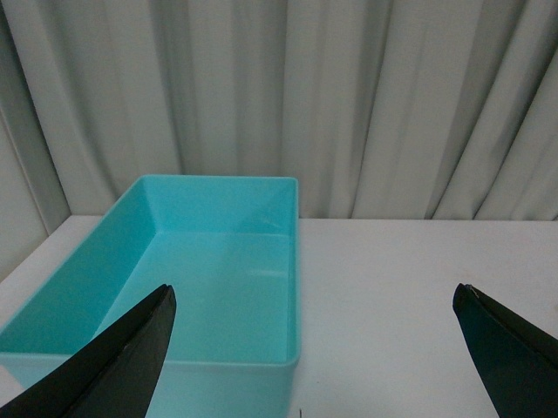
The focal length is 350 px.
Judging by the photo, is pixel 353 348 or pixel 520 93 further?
pixel 520 93

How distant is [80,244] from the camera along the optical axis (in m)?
0.380

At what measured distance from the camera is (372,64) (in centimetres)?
44.9

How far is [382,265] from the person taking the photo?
20.53 inches

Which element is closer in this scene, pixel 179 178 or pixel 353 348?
pixel 353 348

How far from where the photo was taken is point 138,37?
0.420m

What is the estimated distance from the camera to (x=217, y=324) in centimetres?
40.9

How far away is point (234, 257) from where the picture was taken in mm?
520

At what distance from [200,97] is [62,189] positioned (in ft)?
0.955

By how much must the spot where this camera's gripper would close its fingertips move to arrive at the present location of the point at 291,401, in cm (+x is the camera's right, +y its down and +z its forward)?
(0.4, 16.1, 23.5)

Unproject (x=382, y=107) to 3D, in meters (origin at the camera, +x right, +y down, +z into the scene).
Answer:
(0.141, -0.145, 0.472)

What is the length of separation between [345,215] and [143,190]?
319 mm

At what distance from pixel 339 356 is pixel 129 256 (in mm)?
310

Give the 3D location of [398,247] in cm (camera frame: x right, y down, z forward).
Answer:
(19.4, 5.4, 56.0)

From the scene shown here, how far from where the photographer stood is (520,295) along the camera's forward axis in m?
0.465

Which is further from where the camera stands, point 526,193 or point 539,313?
point 526,193

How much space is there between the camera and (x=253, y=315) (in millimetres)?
421

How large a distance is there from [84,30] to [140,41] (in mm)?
79

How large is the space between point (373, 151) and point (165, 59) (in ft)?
1.019

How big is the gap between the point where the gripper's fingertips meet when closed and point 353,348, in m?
0.324

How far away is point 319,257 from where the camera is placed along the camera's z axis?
53.2 cm

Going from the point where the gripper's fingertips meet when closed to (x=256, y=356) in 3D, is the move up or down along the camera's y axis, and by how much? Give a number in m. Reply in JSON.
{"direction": "down", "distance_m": 0.132}

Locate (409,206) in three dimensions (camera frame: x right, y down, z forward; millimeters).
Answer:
(207, -11, 551)

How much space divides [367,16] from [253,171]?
25.4 centimetres

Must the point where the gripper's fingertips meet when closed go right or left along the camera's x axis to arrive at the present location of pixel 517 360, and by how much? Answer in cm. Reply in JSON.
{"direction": "right", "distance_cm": 4.5}
